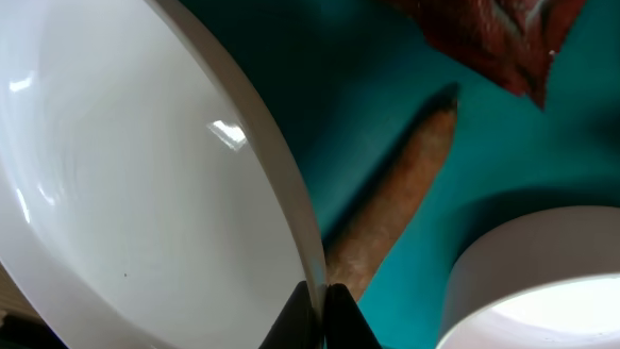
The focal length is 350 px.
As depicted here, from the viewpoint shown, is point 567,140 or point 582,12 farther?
point 567,140

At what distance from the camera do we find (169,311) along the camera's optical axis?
0.14 m

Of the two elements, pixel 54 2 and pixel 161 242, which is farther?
pixel 161 242

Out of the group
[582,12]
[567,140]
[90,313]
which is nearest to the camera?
[582,12]

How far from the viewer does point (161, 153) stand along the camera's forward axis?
0.12m

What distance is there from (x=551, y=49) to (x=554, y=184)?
0.06m

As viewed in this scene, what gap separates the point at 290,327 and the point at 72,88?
0.357 feet

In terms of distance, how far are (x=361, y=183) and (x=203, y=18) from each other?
90 mm

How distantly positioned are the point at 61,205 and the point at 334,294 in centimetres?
12.1

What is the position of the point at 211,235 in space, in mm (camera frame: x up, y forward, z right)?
(-21, 119, -34)

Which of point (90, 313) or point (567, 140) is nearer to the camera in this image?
point (567, 140)

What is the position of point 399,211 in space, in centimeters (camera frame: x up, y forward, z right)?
(-1.5, 14.3, 3.7)

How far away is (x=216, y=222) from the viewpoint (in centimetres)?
11.6

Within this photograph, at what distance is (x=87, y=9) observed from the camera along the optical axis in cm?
10.1

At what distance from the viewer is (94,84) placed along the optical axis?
0.378 ft

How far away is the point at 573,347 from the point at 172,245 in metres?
0.20

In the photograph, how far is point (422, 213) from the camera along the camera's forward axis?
0.15 m

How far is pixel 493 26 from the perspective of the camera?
9.3cm

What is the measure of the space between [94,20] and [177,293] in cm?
9.7

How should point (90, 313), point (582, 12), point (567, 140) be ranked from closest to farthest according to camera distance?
point (582, 12) < point (567, 140) < point (90, 313)

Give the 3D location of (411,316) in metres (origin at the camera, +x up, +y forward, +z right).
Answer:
(-0.080, 0.192, 0.057)

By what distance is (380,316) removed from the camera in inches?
7.81

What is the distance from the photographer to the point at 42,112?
0.13 metres
